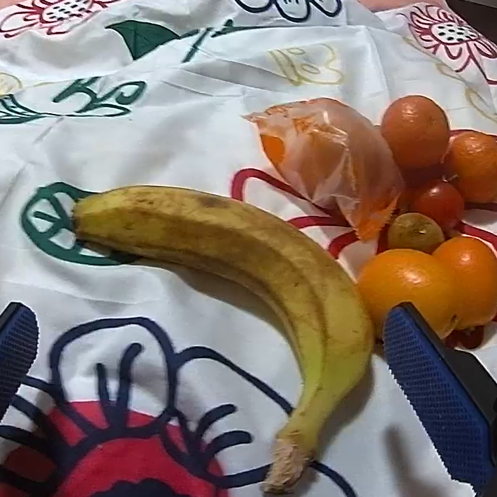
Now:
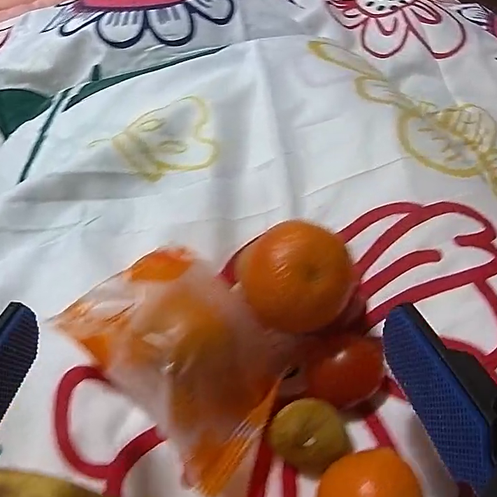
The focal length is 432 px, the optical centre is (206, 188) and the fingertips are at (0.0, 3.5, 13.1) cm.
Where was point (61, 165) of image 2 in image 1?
[227, 58]
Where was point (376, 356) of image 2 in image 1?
[458, 200]
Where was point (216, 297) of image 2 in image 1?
[367, 124]
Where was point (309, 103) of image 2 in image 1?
[405, 68]
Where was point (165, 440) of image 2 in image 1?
[317, 224]
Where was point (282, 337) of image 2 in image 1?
[398, 170]
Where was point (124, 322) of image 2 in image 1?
[306, 125]
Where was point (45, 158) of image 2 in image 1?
[200, 60]
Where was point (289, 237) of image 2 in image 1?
[415, 99]
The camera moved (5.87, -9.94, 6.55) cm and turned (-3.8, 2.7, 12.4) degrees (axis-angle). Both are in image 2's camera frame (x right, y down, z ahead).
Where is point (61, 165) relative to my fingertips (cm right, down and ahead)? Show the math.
Same point in image 1: (227, 58)
Lens distortion: small
Corrected for the turn = (227, 58) rotated by (3.8, -2.7, -12.4) degrees = (175, 27)
Parallax in y = 27 - 165 = -138 px
Pixels from centre = 27 - 188 = -161 px
Depth = (focal length * move down - pixels from centre * move ahead) / parallax = (432 * (-9.94) - (-161) * 6.55) / (-138) = (-4294.08 - (-1054.55)) / (-138) = -3239.53 / (-138) = 23.5 cm
Right of the camera ≈ -8.2 cm
Down from the camera ≈ -1.3 cm
From the fingertips = (right, down, depth) - fingertips = (-8.2, -1.3, 23.5) - (0.0, 3.5, 13.1) = (-8.2, -4.8, 10.4) cm
If I closed now, would that point be between the fingertips? no
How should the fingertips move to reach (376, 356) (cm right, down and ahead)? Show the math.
Same point in image 1: (458, 200)
Lens distortion: too large to triangulate
Depth by eye ≈ 14.3 cm
Right of the camera ≈ 6.3 cm
Down from the camera ≈ 6.3 cm
From the fingertips = (right, down, depth) - fingertips = (6.3, 6.3, 14.3) - (0.0, 3.5, 13.1) = (6.3, 2.8, 1.2) cm
If I closed now, would that point be between the fingertips? no
